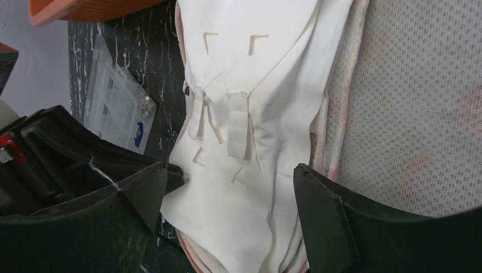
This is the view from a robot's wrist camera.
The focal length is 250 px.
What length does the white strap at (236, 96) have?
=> Around 4.8 centimeters.
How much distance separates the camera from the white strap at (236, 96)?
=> Around 17.1 centimeters.
